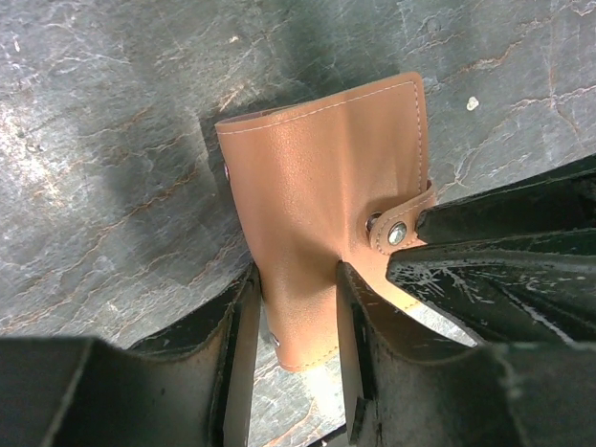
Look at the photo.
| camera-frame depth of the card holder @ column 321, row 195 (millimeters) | 130 |
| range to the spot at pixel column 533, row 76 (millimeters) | 182 |
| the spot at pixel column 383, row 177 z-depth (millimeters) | 140 |
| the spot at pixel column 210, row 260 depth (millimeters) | 144 |
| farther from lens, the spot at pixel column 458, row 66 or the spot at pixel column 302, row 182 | spot at pixel column 458, row 66 |
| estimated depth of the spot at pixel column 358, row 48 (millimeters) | 141 |
